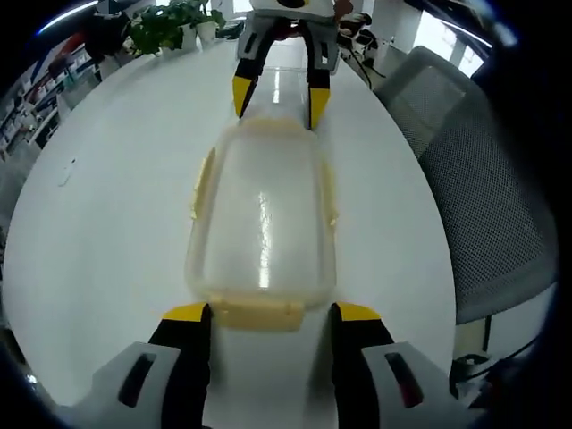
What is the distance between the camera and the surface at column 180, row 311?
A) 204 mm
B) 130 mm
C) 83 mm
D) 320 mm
C
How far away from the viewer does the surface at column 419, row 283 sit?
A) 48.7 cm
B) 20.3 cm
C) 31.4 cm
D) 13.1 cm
D
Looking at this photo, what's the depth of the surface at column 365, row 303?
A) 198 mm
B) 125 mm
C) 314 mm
B
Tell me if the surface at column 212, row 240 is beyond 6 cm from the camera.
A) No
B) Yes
B
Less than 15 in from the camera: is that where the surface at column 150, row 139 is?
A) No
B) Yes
B
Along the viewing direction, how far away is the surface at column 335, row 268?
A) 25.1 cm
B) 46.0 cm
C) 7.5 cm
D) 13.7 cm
D
